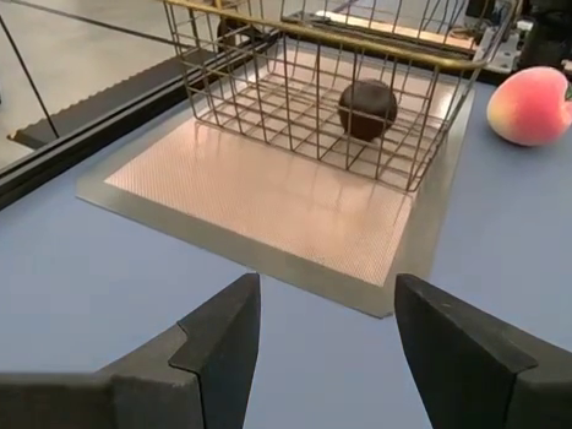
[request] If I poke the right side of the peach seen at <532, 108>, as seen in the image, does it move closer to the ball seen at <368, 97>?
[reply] Yes
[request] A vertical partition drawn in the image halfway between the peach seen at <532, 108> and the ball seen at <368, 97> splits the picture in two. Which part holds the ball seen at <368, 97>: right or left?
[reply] Left
